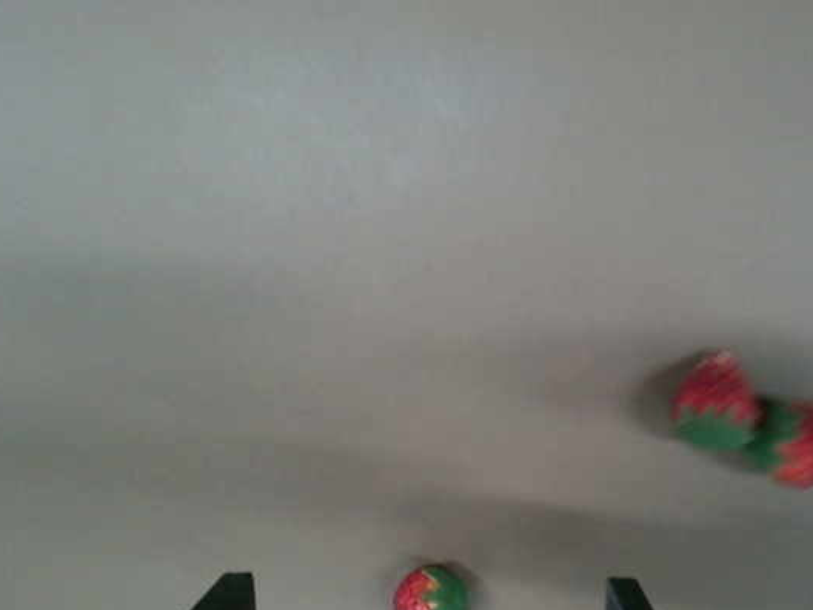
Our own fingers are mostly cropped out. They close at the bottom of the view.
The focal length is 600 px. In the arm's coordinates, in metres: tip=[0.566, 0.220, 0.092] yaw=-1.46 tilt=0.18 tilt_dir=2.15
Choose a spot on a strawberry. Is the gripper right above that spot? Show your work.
Strawberry: pixel (715, 415)
Going straight down, the gripper lands at: (483, 470)
Offset right in the picture ~ 0.087 m
Offset up in the picture ~ 0.034 m
Picture right, in the arm's axes = (cos(yaw), sin(yaw)) = (cos(-1.46), sin(-1.46)) = (0.111, -0.994)
Picture up, in the arm's axes = (-sin(yaw), cos(yaw)) = (0.994, 0.111)
Move = offset right * picture right + offset up * picture up = 0.087 * (0.111, -0.994) + 0.034 * (0.994, 0.111) = (0.043, -0.083) m
New position = tip + move = (0.566, 0.220) + (0.043, -0.083) = (0.609, 0.137) m
Length of the move = sqrt(0.043**2 + (-0.083)**2) = 0.093 m
Lined up (within 0.02 m)? 0.093 >= 0.02, so no
